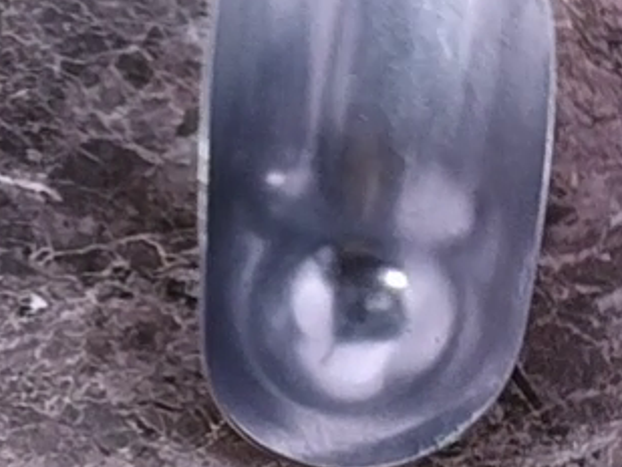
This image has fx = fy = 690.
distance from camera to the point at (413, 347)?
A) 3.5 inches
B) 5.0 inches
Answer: B
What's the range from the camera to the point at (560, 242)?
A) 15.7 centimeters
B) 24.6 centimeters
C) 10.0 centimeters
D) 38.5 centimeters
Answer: A
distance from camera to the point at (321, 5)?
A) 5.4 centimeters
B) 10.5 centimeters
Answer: B
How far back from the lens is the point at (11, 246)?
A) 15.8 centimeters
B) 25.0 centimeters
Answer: A
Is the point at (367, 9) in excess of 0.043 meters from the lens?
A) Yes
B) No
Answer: A
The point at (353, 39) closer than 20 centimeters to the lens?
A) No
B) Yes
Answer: B
